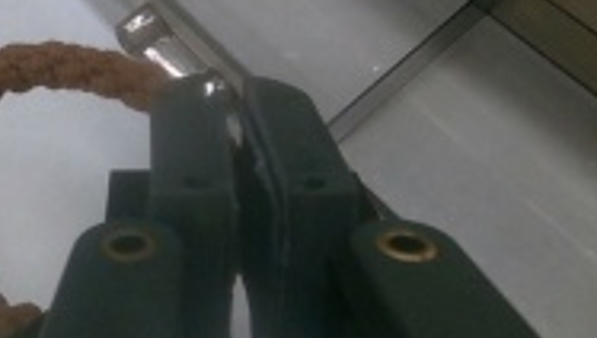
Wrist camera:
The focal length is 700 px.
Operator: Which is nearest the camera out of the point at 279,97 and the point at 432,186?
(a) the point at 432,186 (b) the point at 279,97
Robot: (b)
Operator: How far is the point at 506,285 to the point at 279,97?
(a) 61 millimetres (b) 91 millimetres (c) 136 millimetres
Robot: (b)
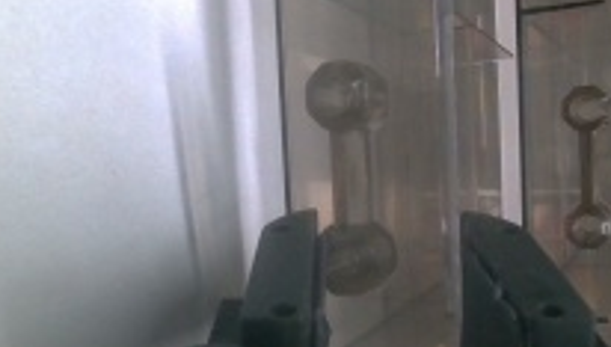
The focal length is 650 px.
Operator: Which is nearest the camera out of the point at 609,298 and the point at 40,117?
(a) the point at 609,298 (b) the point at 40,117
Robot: (b)
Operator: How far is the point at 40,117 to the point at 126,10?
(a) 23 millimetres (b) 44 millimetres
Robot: (a)
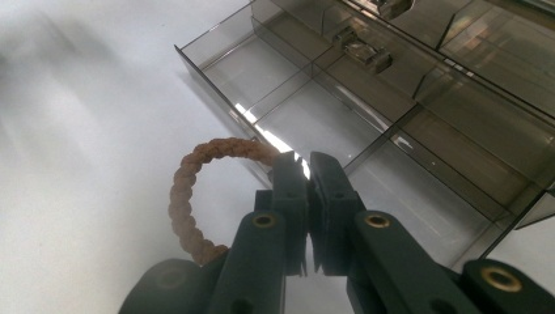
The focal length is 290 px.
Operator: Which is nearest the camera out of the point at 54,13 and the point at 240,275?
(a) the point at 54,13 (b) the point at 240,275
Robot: (b)
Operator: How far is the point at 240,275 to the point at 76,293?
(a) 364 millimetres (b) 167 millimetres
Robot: (b)
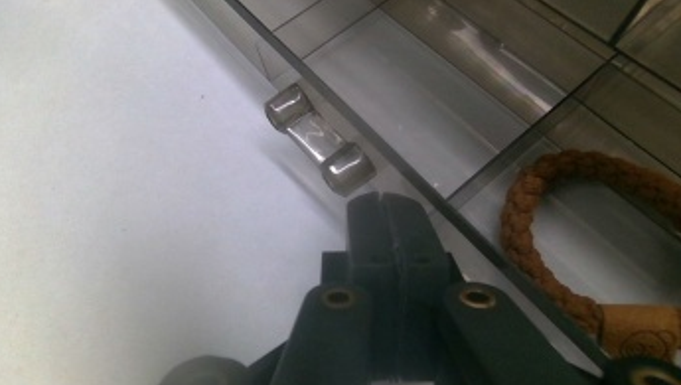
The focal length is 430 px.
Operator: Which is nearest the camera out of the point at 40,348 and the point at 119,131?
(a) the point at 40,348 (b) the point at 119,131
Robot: (a)
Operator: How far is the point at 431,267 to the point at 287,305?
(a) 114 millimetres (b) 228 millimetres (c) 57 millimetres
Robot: (c)
